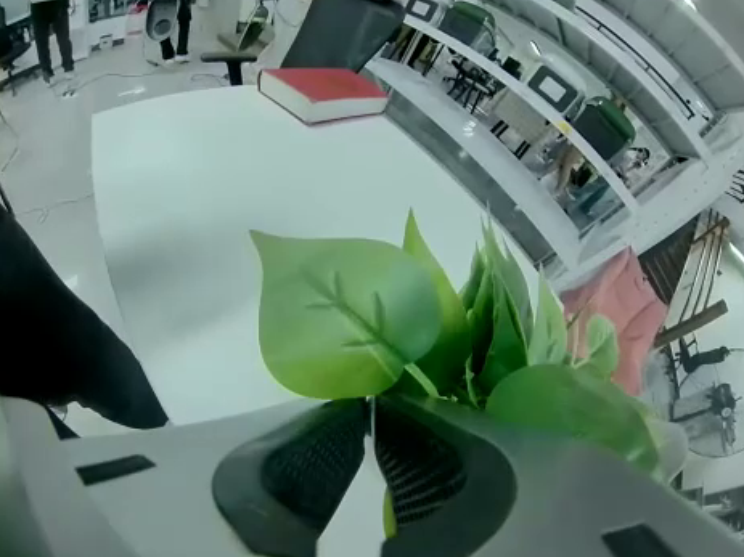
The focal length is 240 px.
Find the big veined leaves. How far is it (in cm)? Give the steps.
Pixel: (351, 313)
Endpoints: (259, 313), (440, 325)
Apparent size = √((440 - 259)² + (325 - 313)²) = 181 px
Real size ≈ 7.7 cm
Depth = focal length · real size / apparent size = 240 · 7.7 / 181 = 10.2 cm
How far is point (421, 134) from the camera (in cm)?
206.7
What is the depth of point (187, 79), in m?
1.701
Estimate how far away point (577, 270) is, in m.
1.048
